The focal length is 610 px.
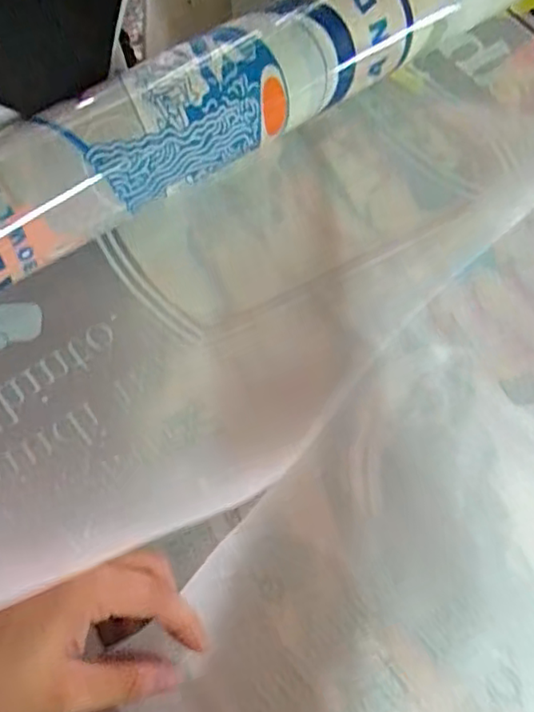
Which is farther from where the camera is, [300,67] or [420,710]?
[300,67]

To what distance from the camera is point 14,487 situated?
1.035ft

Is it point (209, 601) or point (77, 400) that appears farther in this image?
point (77, 400)

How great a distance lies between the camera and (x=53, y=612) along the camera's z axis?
0.791ft

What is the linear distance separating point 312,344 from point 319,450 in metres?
0.074

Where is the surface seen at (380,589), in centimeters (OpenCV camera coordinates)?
(6.1, 12.7, 33.0)

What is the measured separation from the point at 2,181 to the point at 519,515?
354mm

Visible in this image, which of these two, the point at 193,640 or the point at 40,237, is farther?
the point at 40,237

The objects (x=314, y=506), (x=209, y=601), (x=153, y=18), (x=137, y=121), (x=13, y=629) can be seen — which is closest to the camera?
(x=13, y=629)

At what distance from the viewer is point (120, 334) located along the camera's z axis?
384mm

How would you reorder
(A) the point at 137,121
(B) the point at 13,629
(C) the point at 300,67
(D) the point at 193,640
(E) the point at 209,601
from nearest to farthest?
(B) the point at 13,629 → (D) the point at 193,640 → (E) the point at 209,601 → (A) the point at 137,121 → (C) the point at 300,67

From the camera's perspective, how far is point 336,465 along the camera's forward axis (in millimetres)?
350

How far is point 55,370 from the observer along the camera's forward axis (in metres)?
0.368

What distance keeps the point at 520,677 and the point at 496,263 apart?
25.8 cm

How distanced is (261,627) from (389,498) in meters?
0.103

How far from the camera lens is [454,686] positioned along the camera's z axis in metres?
0.315

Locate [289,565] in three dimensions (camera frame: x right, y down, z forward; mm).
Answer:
(12, 114, 326)

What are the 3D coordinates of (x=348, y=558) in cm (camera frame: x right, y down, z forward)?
(4.5, 11.2, 33.4)

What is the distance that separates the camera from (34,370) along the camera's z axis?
36.6 cm

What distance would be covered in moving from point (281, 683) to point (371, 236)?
11.46 inches

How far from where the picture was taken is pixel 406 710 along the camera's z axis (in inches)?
12.09

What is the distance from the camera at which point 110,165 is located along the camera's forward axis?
36.4 cm

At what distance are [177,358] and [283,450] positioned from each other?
3.62 inches
